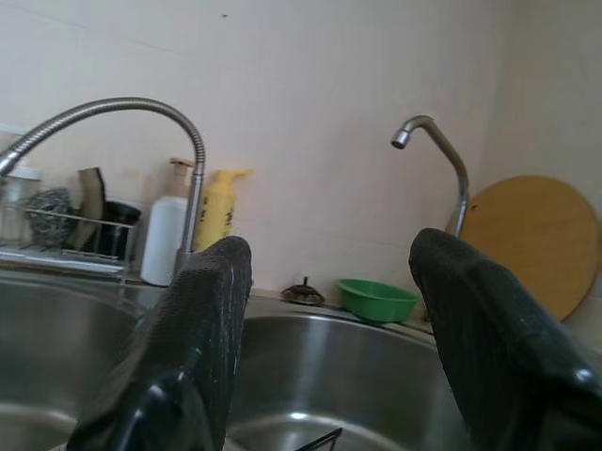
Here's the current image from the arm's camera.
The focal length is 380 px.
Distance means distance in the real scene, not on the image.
Between pixel [365, 289] and pixel [234, 63], the distance is 18.3 inches.
In this image, the depth of pixel [365, 289] is roughly 28.4 inches.
Between pixel [164, 225] and pixel [246, 413], the lens is nearest to pixel [246, 413].
